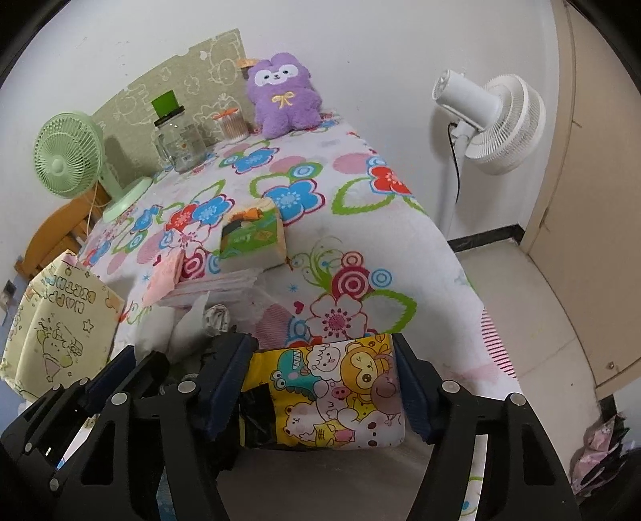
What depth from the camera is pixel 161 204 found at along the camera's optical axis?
1.195 ft

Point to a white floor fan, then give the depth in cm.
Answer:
[493,124], 36.9 cm

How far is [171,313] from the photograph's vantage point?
155mm

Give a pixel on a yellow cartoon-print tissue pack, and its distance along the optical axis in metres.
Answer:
[333, 397], 0.093 metres

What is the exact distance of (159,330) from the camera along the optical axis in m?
0.129

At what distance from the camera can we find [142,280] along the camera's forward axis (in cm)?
23.8

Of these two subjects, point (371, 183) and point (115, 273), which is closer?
point (371, 183)

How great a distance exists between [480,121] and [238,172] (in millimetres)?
524

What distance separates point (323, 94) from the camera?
0.483 metres

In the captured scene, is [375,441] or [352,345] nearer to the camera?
[375,441]

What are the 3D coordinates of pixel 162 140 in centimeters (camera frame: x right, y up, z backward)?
(-32.1, 27.4, -37.6)

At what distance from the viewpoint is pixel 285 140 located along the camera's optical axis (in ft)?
1.308

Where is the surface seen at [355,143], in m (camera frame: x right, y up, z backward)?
(0.055, 0.194, -0.328)

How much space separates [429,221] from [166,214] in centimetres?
36.7

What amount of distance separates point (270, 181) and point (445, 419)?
0.308 metres

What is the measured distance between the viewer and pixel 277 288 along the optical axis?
0.185 metres

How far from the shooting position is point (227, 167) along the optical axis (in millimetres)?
377

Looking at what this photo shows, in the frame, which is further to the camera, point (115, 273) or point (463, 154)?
point (463, 154)

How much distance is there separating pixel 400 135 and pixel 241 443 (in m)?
0.729
